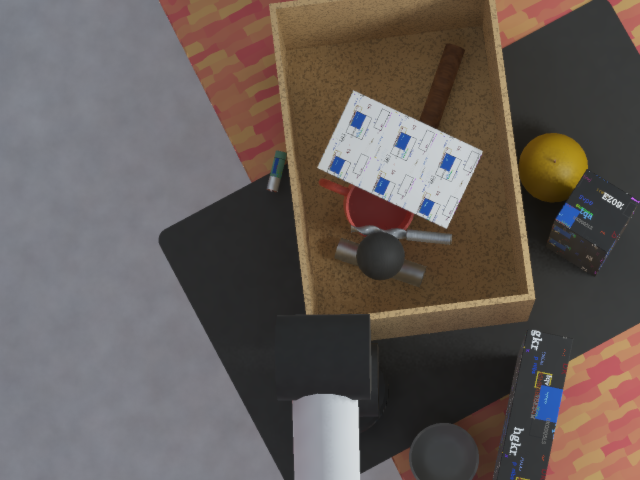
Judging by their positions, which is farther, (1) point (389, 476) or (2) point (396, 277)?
(1) point (389, 476)

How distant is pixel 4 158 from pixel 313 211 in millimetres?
841

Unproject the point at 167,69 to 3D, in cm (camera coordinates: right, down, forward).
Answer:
(-23.2, -25.9, 372.4)

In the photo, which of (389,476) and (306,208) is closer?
(306,208)

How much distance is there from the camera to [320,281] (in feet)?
9.876

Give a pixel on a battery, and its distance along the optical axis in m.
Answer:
[276,171], 3.021 m

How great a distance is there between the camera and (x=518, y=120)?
303.2 cm

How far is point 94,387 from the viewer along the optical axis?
12.000ft

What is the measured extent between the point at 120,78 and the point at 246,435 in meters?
0.576

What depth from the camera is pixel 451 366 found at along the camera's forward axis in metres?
2.991

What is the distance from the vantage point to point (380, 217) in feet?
9.790

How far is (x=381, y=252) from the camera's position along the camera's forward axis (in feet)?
9.324

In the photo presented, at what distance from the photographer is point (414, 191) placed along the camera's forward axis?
2.839 m

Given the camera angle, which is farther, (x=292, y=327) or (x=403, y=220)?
(x=403, y=220)

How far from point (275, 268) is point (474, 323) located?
0.848 ft

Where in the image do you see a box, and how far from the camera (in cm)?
(400,159), 284.0 cm

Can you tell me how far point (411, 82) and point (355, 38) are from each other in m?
0.088

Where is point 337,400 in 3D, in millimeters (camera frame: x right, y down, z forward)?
(17, 159, 2423)

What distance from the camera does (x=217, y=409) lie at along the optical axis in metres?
3.645
